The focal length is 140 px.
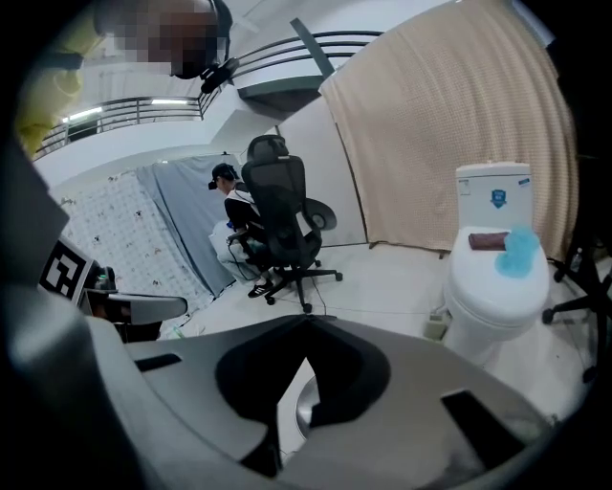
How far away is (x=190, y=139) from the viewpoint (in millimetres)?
1823

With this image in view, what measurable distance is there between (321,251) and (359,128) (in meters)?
1.36

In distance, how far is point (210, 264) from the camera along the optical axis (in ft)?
5.14

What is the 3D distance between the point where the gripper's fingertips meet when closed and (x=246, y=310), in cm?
130.2

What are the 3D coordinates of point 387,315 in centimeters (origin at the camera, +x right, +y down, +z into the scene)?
(45.9, 41.2, 70.7)

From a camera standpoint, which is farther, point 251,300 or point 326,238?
point 326,238

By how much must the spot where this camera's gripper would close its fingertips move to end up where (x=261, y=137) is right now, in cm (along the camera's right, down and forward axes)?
(-24.0, -63.1, 56.9)

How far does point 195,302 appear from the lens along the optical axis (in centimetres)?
135.8

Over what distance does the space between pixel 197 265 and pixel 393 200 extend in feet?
7.01

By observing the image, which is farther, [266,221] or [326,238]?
[326,238]

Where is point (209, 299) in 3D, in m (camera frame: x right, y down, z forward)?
(-1.149, 0.672, 1.474)

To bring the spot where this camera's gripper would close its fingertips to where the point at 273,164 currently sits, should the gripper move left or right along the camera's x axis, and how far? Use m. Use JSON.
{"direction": "left", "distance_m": 0.178}

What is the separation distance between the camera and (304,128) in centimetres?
139.8

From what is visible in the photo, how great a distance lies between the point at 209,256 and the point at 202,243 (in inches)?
7.33

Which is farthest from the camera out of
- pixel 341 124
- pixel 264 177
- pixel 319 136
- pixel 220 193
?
pixel 220 193

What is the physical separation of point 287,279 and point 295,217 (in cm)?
55.1

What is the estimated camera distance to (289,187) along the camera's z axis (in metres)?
0.84

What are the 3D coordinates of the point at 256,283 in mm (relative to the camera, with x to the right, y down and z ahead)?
(-490, 406, 1356)

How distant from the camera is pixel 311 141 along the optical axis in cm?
142.7

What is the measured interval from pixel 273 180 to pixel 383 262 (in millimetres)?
1066

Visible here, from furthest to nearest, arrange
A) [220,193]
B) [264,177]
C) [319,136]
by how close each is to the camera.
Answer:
[220,193]
[319,136]
[264,177]

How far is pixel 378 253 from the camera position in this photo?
51.83 inches

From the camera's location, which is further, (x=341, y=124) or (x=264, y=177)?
(x=341, y=124)

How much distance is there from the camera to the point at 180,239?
1.31 m

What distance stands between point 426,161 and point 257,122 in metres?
2.68

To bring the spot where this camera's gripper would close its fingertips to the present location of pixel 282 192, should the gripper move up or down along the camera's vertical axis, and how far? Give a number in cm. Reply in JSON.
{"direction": "up", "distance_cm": 34.4}

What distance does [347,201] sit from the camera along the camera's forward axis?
1.50 m
